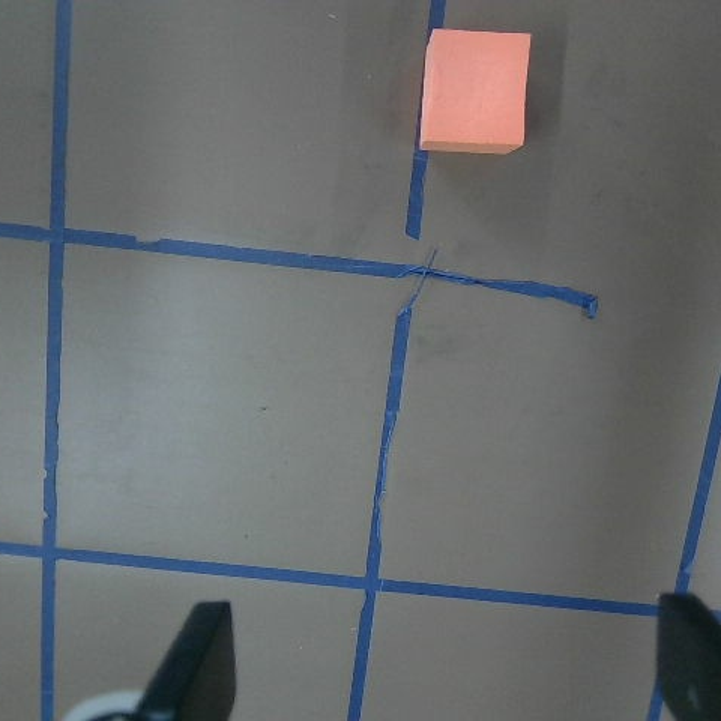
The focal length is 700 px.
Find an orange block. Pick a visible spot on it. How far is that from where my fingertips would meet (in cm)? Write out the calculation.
Where the fingertips would meet: pixel (441, 613), depth ≈ 16.0 cm
Orange block: pixel (473, 81), depth ≈ 41.2 cm
Forward = object depth − fingertip depth = 41.2 − 16.0 = 25.2 cm
Right of the fingertips ≈ 3.9 cm
Down from the fingertips ≈ -22.4 cm
Distance = √(forward² + right² + down²) = √(25.2² + 3.9² + (-22.4)²) = 33.9 cm
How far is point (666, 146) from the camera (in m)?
0.474
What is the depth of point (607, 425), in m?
0.509
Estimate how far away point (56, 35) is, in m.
0.457
